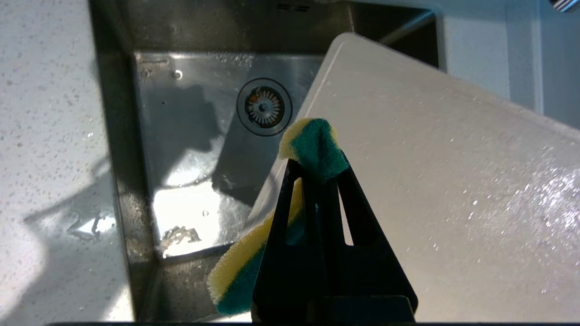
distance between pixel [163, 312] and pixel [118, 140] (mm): 224
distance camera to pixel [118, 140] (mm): 366
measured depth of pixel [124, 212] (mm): 347
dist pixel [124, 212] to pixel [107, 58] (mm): 187
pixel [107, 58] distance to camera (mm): 355
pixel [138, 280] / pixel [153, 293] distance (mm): 49
